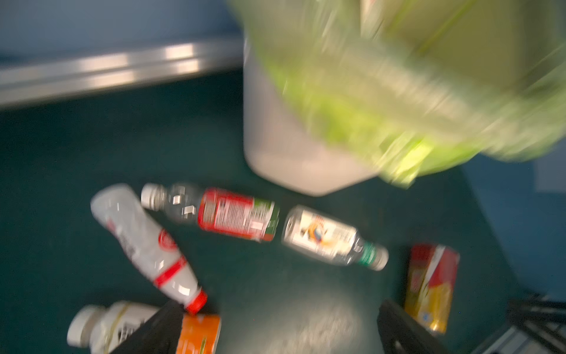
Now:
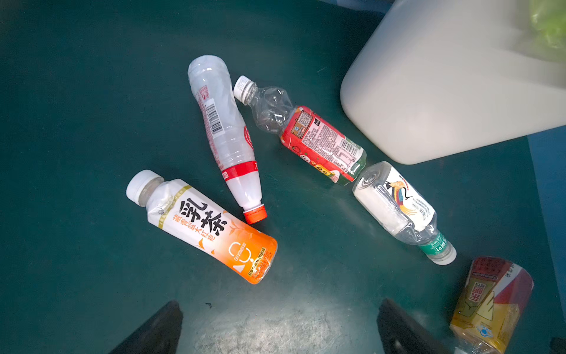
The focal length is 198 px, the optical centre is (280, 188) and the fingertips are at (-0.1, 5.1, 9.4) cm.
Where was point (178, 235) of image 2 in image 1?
out of view
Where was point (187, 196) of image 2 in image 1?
[123, 321]
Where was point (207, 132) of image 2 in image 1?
[126, 253]
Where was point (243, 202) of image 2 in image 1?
[181, 298]
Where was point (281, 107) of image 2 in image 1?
[187, 204]
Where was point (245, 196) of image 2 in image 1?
[180, 293]
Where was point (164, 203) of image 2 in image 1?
[103, 337]
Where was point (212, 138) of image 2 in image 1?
[132, 259]
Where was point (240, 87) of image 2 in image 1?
[146, 198]
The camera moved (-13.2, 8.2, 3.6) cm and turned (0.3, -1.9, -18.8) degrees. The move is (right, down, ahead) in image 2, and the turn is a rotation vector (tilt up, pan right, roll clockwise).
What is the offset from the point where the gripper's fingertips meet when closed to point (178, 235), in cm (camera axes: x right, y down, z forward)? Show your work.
In image 1: out of view, so can't triangulate
Depth ≈ 22.8 cm
Right of the camera ≈ -11.7 cm
Down from the camera ≈ 5.0 cm
Offset = (right, down, depth) - fingertips = (-11.7, 5.0, 22.8) - (-0.1, 5.1, 9.4) = (-11.6, -0.1, 13.4) cm
Between the fingers? no
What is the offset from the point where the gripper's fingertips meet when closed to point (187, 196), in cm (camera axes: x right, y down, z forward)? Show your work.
In image 1: (123, 321)
Lens distortion: small
With the camera's turn undone = (123, 321) rotated by (-0.3, 1.9, 18.8) degrees = (100, 263)
Shift in x = 100 - 187 = -87 px
Pixels from centre = 100 - 280 = -180 px
Depth = (focal length · move right - pixels from centre · move ahead) / shift = (198 · (-13.2) - (-180) · 3.6) / (-87) = (-2613.6 - (-648)) / (-87) = -1965.6 / (-87) = 22.6 cm
Right of the camera = (x - centre x) · depth / focal length = (187 - 280) · 22.6 / 198 = -10.6 cm
Down from the camera = (y - centre y) · depth / focal length = (196 - 188) · 22.6 / 198 = 0.9 cm
Offset = (right, down, depth) - fingertips = (-10.6, 0.9, 22.6) - (-0.1, 5.1, 9.4) = (-10.5, -4.2, 13.2) cm
Between the fingers? no
